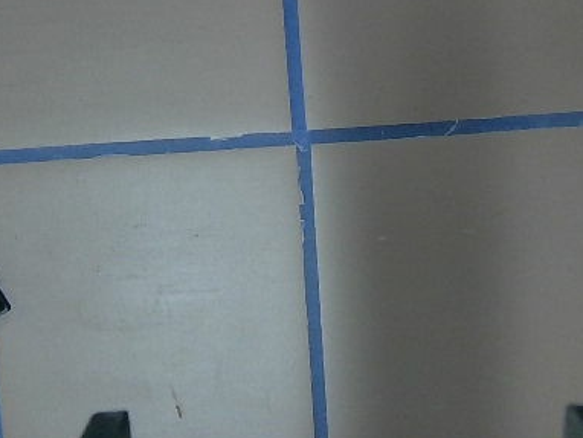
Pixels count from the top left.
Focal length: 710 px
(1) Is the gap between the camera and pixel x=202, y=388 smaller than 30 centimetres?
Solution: No.
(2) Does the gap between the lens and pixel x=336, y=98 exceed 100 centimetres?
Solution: No.
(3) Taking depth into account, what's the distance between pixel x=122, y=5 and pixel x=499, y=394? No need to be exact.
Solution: 39 centimetres.
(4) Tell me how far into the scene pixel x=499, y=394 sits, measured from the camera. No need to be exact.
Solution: 53 centimetres.
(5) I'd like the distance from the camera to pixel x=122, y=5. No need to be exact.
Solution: 47 centimetres.
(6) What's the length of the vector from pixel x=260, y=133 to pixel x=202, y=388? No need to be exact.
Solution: 19 centimetres.
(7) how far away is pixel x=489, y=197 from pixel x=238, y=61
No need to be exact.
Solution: 20 centimetres.
